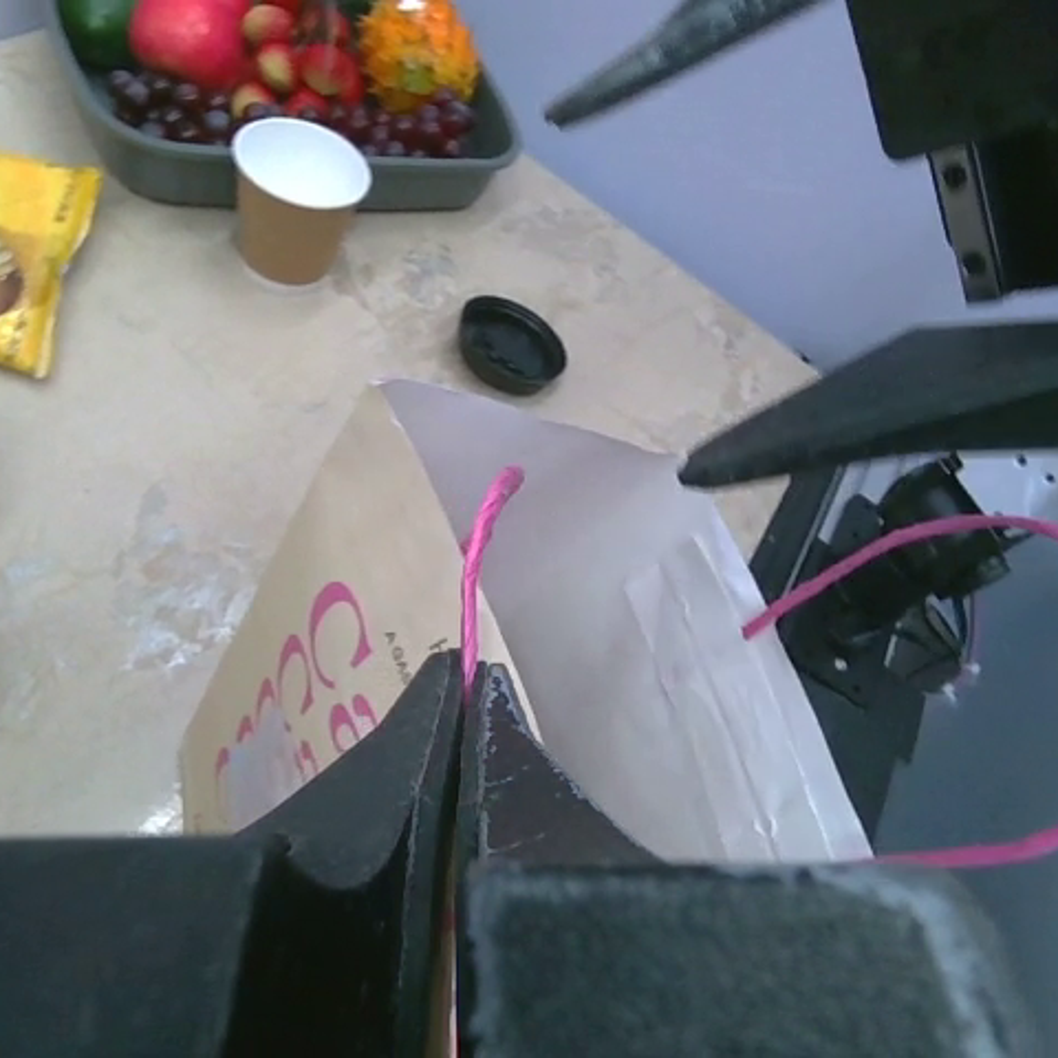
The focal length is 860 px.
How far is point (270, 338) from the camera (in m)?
0.60
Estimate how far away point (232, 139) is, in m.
0.61
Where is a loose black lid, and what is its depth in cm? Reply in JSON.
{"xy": [514, 342], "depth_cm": 68.1}
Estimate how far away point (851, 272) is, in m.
0.81
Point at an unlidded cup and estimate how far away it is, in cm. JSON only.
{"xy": [298, 195], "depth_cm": 55.2}
